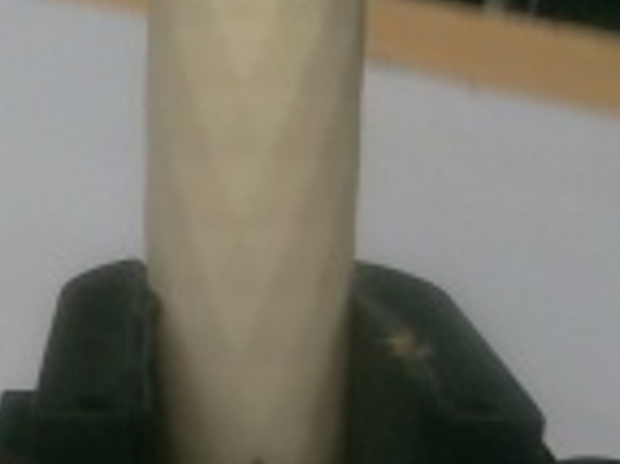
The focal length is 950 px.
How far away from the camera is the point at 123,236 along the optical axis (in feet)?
1.000

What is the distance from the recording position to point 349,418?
0.096 m

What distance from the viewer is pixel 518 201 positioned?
1.092 feet

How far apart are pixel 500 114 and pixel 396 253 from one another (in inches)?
3.65

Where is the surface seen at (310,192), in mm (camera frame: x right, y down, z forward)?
(0, -4, 91)

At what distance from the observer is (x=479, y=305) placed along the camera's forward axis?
0.293 m

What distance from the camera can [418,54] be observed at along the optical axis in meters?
0.437

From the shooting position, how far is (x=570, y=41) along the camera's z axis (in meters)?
0.456

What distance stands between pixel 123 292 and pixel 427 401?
0.034 meters

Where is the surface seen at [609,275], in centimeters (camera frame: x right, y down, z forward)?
(9.1, 1.4, 30.8)

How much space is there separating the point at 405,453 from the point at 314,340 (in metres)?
0.017

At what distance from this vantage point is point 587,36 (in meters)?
0.460

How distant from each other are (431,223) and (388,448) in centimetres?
23.9

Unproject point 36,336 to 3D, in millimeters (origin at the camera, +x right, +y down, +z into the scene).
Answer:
(-80, 30, 268)

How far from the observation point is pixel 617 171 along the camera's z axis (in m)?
0.349

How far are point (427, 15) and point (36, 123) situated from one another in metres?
0.204

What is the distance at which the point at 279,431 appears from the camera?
0.091m
